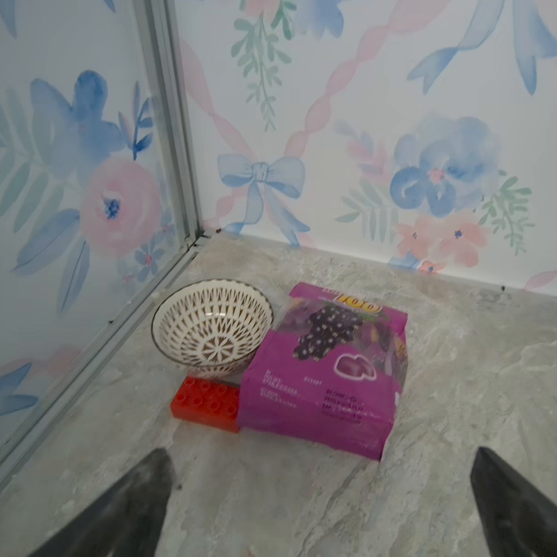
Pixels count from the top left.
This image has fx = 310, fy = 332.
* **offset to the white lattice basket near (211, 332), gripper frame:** left by 12.4 centimeters; down by 11.4 centimeters; forward by 22.4 centimeters
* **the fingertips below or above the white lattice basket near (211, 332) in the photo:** below
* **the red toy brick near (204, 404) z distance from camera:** 28.5 centimeters
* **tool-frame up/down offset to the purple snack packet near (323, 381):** down by 9.8 centimeters
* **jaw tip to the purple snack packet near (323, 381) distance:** 16.7 centimeters
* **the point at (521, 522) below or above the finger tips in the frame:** below
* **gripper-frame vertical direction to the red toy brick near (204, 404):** down
